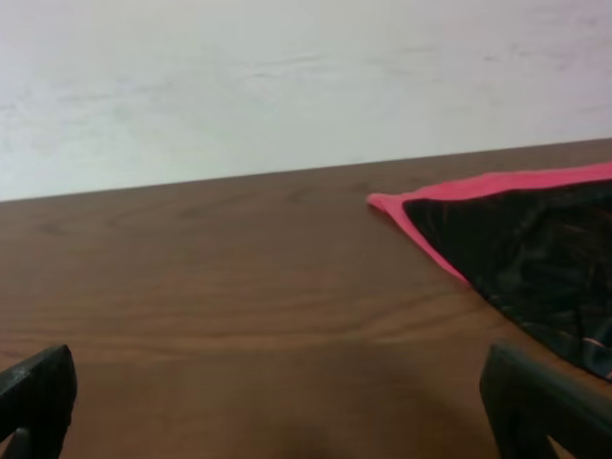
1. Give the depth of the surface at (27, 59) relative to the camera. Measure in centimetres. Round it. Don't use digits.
fifty centimetres
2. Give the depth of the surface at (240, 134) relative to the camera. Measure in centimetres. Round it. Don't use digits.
fifty-seven centimetres
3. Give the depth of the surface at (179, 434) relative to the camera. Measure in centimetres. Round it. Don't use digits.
twenty-seven centimetres
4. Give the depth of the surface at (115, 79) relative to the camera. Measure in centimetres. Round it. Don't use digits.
fifty-two centimetres
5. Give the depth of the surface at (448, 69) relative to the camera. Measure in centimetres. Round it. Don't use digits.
fifty-six centimetres
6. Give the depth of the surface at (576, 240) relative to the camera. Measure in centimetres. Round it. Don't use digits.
forty-one centimetres
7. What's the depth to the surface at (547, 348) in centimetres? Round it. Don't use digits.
thirty-one centimetres
